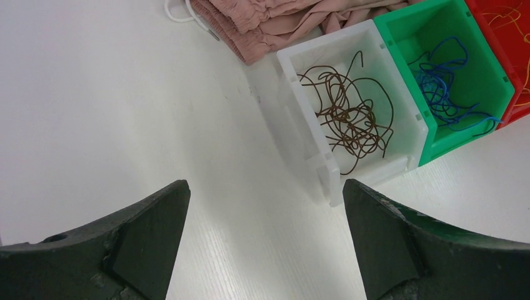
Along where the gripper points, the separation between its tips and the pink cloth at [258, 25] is 24.8cm.
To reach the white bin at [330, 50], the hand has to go right.
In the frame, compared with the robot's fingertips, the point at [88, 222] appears lower.
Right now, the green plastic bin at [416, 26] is 34.6cm from the gripper tips.
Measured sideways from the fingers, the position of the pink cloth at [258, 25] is 1.0cm left.
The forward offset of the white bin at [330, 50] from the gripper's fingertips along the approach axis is 21.0cm.
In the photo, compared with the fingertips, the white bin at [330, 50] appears higher.
